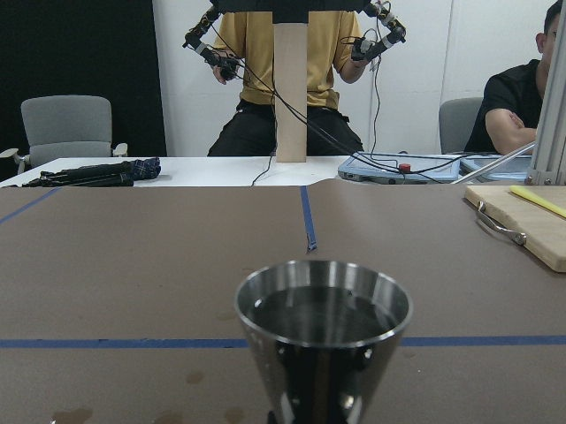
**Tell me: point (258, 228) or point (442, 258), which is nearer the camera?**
point (442, 258)

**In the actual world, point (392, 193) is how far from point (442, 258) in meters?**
0.226

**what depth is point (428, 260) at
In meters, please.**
0.422

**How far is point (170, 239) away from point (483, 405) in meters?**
0.351

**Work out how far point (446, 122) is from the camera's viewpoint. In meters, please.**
1.874

